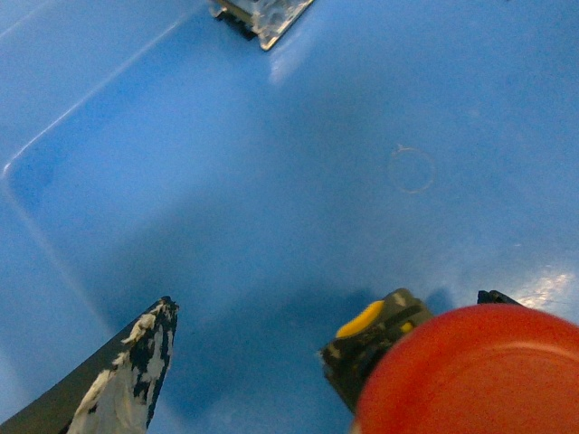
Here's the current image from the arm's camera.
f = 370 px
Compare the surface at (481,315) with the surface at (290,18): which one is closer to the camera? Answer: surface at (481,315)
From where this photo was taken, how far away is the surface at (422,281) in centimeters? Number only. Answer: 11.4
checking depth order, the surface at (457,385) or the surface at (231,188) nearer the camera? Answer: surface at (457,385)
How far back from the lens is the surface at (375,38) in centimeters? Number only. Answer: 13.3
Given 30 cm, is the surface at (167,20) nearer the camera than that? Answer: Yes.
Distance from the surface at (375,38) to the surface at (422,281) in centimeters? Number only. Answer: 9.0
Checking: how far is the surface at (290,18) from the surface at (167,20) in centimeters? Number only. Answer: 4.7
